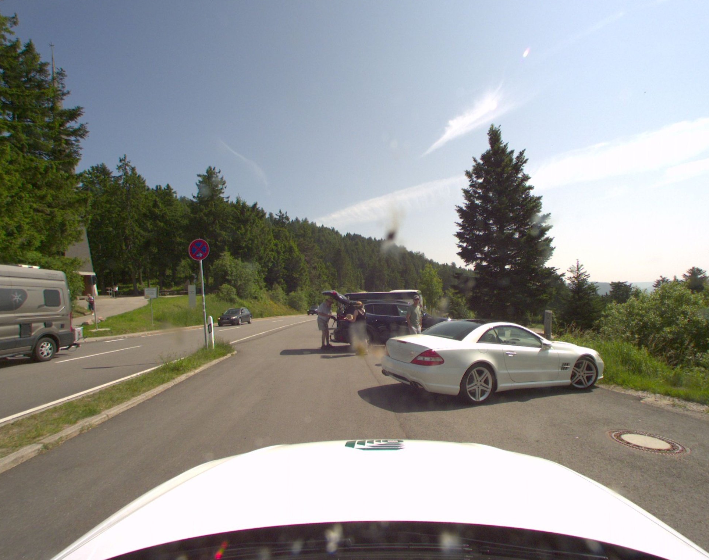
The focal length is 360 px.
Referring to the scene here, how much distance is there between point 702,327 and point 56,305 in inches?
1010

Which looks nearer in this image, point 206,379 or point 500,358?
point 500,358

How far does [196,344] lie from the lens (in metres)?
14.1

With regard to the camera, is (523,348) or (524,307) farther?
(524,307)

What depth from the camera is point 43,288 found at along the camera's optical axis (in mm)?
10579

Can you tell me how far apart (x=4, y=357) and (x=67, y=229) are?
69.7ft

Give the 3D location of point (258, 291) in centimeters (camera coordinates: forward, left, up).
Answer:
(5715, 1492, -184)

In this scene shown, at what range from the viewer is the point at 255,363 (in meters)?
9.24

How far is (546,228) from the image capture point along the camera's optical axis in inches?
704

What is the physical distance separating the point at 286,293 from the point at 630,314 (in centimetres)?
6557

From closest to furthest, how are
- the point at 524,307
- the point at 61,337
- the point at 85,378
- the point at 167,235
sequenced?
1. the point at 85,378
2. the point at 61,337
3. the point at 524,307
4. the point at 167,235

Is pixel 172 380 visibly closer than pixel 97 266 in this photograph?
Yes

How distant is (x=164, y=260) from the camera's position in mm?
63184

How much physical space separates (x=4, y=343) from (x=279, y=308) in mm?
53757

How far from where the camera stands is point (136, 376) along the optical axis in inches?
280

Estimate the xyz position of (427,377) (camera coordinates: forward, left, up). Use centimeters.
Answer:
(528, -112, -146)

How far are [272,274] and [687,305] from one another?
230 ft

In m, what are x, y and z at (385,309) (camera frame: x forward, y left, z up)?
(12.59, -1.12, -1.04)

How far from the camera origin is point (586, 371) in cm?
654

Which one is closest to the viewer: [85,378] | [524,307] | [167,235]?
[85,378]

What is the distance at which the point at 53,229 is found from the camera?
2664 centimetres

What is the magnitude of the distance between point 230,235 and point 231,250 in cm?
249

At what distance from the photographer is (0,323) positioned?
9160 millimetres
